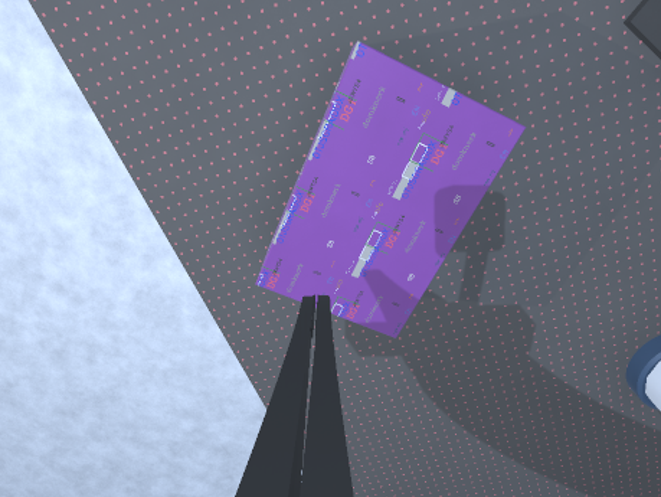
Is the surface at (82, 301) located more distant from the camera compared to the surface at (370, 147)?
A. No
B. Yes
Answer: B. Yes
Between the surface at (160, 445) and the box at (385, 190), which is at greater depth?
A. the box at (385, 190)
B. the surface at (160, 445)
Answer: B. the surface at (160, 445)
what is distance of the surface at (61, 46) to the camera
A. 15.0 centimetres
B. 30.4 centimetres
Answer: B. 30.4 centimetres
